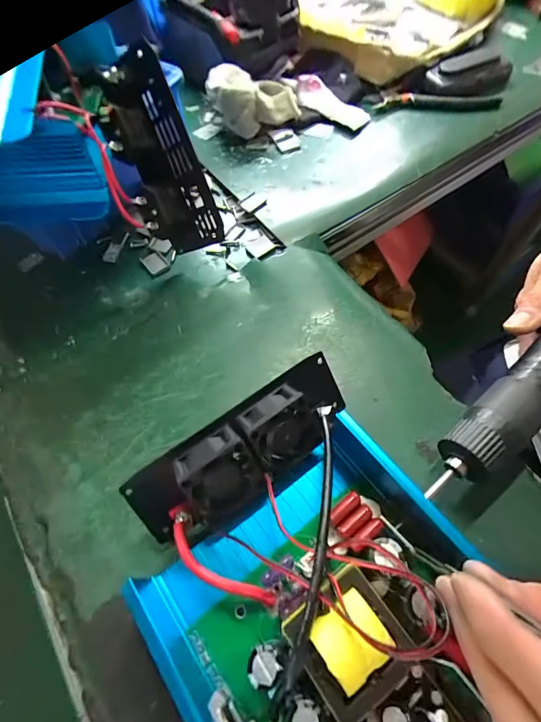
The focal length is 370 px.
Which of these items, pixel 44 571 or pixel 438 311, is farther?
pixel 438 311

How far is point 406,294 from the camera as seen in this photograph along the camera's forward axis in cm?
108.4

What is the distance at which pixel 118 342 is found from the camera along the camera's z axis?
294mm

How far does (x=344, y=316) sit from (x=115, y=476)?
206 millimetres

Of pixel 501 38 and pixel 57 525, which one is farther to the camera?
pixel 501 38

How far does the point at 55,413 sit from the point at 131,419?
0.177 ft

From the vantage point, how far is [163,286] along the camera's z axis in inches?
12.59

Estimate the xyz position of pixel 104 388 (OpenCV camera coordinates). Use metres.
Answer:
(-0.122, 0.020, 0.273)

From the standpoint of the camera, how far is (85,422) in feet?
0.856

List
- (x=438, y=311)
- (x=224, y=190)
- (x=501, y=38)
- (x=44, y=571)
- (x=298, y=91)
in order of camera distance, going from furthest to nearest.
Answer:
(x=438, y=311), (x=501, y=38), (x=298, y=91), (x=224, y=190), (x=44, y=571)

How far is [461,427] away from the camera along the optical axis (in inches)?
8.52

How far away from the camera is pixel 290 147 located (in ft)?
1.313

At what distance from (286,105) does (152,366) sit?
331 millimetres

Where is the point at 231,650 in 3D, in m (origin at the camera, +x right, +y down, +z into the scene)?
(-0.019, 0.144, 0.184)

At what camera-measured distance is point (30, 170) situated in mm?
236

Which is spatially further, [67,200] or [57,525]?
[67,200]

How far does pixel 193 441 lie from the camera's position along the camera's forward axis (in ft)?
0.673

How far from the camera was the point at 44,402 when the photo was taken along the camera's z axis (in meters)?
0.267

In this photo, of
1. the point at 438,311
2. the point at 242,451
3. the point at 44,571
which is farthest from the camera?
the point at 438,311

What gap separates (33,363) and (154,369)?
0.309 feet

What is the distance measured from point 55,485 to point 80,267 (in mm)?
189

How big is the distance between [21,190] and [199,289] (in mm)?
138

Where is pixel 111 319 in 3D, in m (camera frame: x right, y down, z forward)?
(-0.131, -0.035, 0.306)
